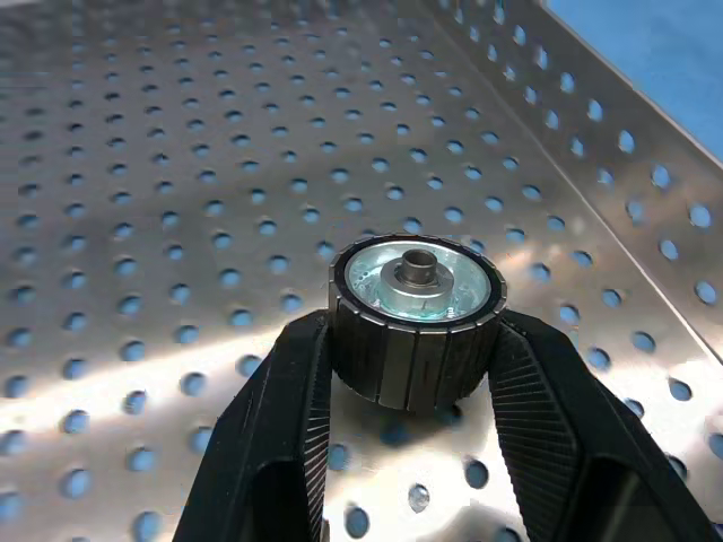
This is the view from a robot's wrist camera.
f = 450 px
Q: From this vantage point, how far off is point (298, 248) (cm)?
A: 15.3 cm.
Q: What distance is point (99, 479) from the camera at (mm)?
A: 110 mm.
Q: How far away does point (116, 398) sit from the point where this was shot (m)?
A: 0.122 m.
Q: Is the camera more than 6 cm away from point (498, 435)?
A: Yes.
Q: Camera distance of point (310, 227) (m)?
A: 0.159 m.
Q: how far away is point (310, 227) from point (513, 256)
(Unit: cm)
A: 7.1 cm.
